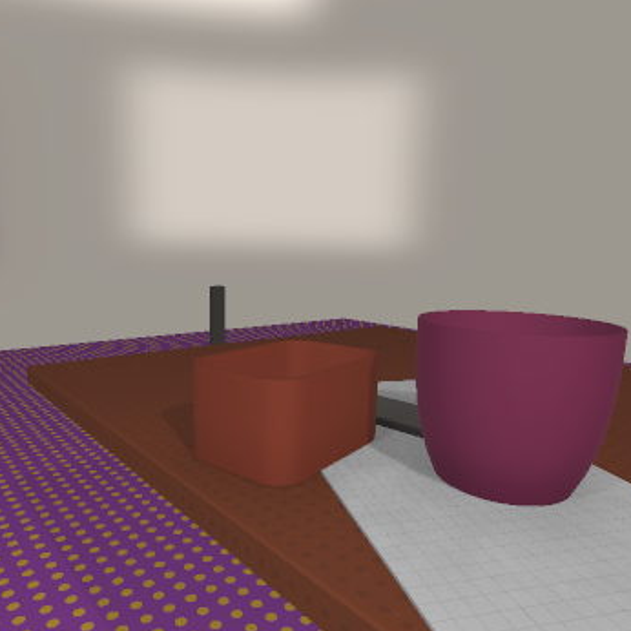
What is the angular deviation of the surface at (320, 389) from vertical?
About 0 deg.
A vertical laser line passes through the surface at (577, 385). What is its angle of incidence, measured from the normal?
About 88 deg.
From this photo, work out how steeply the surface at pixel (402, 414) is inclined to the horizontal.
About 2 deg.
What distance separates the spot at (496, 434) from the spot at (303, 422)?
About 13 cm.
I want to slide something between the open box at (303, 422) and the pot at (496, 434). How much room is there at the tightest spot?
About 4 cm.
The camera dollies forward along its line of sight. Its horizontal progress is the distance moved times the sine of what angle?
About 83 deg.
